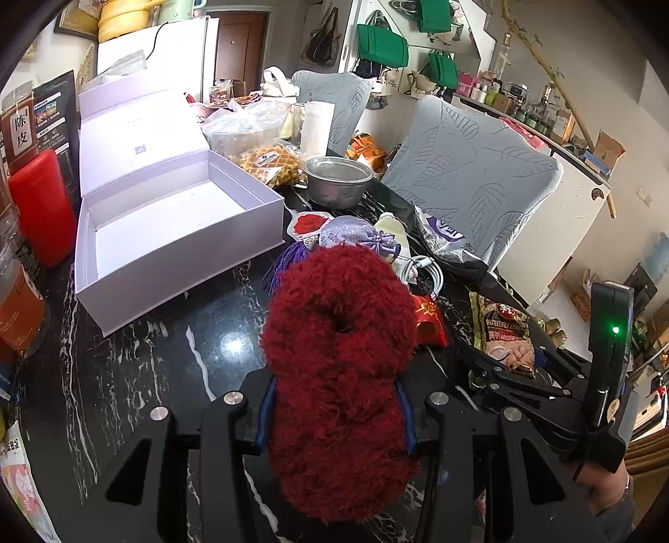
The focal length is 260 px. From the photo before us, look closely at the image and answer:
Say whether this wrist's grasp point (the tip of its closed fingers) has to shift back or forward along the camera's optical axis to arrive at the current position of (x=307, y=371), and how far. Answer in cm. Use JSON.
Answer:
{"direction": "back", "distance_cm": 5.0}

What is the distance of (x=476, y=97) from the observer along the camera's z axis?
113.6 centimetres

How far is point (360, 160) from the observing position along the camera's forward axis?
72.64 inches

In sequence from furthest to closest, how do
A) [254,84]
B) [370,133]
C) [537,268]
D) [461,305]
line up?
[254,84], [370,133], [537,268], [461,305]

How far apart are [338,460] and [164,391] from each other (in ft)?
0.51

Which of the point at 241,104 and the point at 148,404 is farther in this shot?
the point at 241,104

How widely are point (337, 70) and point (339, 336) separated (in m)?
2.17

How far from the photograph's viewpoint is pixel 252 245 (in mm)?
252

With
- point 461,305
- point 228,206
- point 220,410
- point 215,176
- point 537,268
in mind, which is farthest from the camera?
point 537,268

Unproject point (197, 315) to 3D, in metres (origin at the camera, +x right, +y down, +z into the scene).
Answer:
(-0.119, 0.029, 0.204)

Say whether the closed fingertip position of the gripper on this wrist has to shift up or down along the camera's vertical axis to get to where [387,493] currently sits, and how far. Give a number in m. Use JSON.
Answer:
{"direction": "down", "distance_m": 0.038}

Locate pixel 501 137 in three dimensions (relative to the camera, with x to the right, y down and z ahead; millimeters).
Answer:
(419, -362, 458)

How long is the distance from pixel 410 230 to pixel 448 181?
12.68 inches

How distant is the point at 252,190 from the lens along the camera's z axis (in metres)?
0.28

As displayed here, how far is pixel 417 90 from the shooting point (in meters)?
1.81

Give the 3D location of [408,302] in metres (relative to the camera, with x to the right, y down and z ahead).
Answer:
(0.027, 0.007, 0.090)

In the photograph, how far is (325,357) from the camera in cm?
8.2

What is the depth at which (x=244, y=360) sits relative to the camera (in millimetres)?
185

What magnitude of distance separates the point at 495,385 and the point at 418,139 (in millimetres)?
664

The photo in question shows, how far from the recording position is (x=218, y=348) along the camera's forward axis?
0.19 meters

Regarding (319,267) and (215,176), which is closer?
(319,267)

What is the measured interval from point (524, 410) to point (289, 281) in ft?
0.51

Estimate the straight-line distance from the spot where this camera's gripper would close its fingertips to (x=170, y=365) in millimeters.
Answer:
137

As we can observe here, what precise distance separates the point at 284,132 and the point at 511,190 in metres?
0.54

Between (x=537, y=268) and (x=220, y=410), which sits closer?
(x=220, y=410)

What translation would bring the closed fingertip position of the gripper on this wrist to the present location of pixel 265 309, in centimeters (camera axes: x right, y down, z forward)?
(-5.9, -1.1, 9.0)

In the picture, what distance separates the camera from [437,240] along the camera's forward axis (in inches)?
11.06
